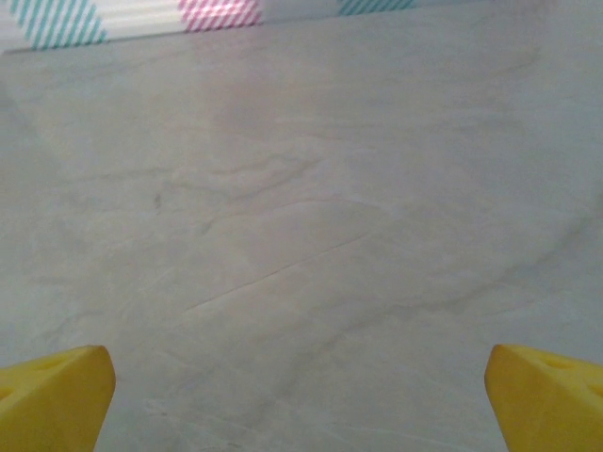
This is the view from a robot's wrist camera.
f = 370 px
range delta pixel 328,215 minus pixel 416,304: 4.0 cm.
pixel 214,46 observed depth: 37.4 cm.
sensor-to-pixel 520,17 distance: 37.0 cm.
pixel 328,215–pixel 520,17 distance: 33.2 cm.
